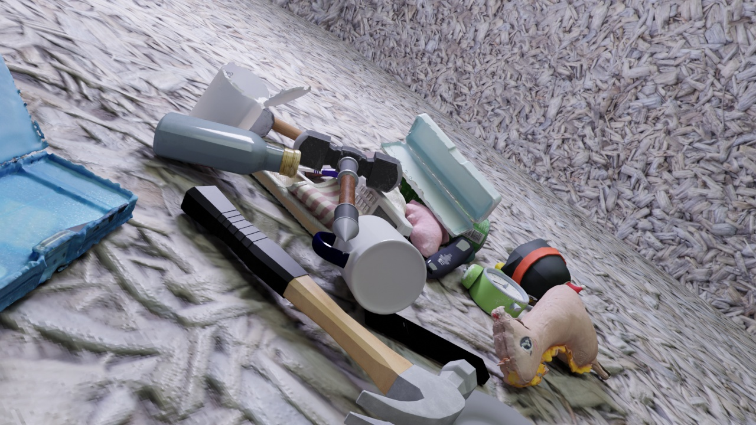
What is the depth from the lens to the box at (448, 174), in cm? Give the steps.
Opposite edges: (410, 127), (487, 218)
Real size parallel to the image plane: about 19.0 cm
Size in pixels = sqrt((487 - 410)^2 + (218 - 127)^2) = 119 px
Focal length: about 540 px
Depth = focal length * real size / size in pixels = 540 * 19.0 / 119 = 86.2 cm
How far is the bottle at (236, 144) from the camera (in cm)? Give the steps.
Opposite edges: (154, 132), (298, 167)
Real size parallel to the image plane: about 17.5 cm
Size in pixels = sqrt((298 - 154)^2 + (167 - 132)^2) = 148 px
Depth = focal length * real size / size in pixels = 540 * 17.5 / 148 = 63.9 cm
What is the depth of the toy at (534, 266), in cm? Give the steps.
Opposite edges: (533, 240), (578, 292)
Real size parallel to the image plane: about 11.5 cm
Size in pixels = sqrt((578 - 533)^2 + (292 - 240)^2) = 69 px
Depth = focal length * real size / size in pixels = 540 * 11.5 / 69 = 90.0 cm
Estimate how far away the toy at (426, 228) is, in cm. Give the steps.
Opposite edges: (406, 205), (439, 247)
Real size parallel to the image plane: about 8.4 cm
Size in pixels = sqrt((439 - 406)^2 + (247 - 205)^2) = 53 px
Depth = focal length * real size / size in pixels = 540 * 8.4 / 53 = 85.6 cm
